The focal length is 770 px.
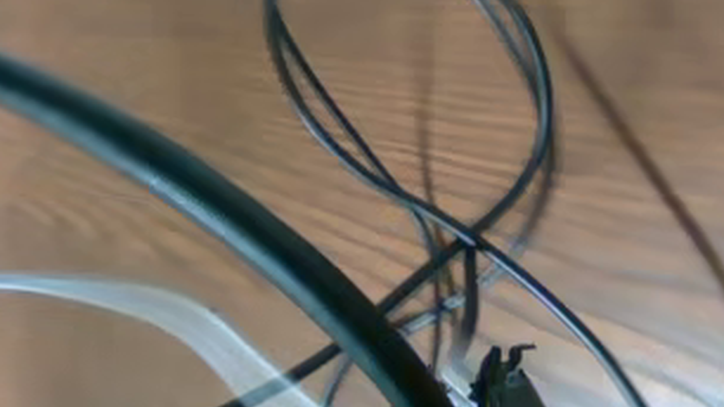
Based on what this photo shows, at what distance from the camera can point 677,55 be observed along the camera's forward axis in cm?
28.5

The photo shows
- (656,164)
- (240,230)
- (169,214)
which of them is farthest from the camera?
(169,214)

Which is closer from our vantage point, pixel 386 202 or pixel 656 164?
pixel 656 164

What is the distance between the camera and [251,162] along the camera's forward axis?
45.1cm

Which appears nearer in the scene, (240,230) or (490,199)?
(240,230)

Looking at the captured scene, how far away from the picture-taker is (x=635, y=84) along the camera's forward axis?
0.973ft

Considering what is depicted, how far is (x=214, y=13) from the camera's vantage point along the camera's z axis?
1.553 feet

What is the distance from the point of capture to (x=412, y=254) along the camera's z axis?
1.221ft

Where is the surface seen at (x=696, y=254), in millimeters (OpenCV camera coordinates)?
(127, 19, 281)

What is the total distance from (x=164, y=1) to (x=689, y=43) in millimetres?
347

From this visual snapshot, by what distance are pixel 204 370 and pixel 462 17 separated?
26.4cm

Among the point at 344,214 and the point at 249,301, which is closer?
the point at 344,214

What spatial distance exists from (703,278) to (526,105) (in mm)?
104

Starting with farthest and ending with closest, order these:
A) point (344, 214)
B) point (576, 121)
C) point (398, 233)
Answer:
point (344, 214)
point (398, 233)
point (576, 121)

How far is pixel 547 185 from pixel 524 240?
0.087 feet

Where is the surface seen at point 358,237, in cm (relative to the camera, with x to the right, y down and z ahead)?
(-0.1, 1.7, 39.6)

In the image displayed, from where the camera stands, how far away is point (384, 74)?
0.38 metres

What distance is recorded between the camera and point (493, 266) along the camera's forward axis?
0.34 meters

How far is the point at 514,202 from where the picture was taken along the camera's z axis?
33.4 centimetres

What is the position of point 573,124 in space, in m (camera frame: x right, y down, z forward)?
(0.090, -0.033, 0.315)

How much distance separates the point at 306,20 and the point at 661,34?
0.659 feet

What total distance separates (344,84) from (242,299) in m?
0.14

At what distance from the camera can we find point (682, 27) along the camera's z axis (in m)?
0.28
